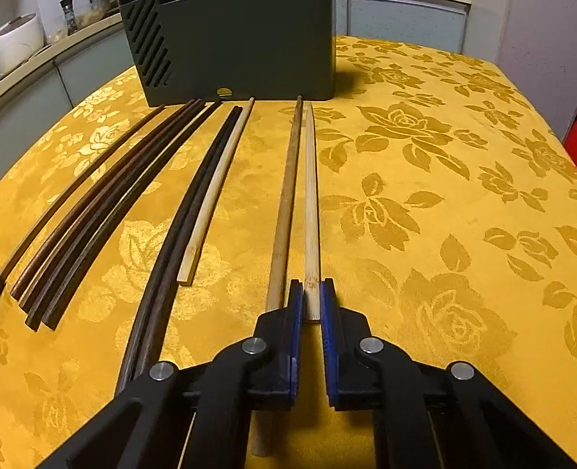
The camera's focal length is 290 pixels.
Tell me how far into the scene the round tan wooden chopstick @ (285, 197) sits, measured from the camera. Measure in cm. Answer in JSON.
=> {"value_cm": 17.2}
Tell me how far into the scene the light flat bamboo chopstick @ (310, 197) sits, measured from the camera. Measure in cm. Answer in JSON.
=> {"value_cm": 16.9}
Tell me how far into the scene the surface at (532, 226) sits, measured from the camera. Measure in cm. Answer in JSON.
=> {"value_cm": 14.0}
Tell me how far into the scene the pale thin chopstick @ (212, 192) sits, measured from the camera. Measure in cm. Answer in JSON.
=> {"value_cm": 17.5}
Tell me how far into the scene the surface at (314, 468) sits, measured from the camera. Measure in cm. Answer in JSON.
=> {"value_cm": 8.4}
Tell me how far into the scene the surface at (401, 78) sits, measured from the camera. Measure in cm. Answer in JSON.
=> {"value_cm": 28.1}
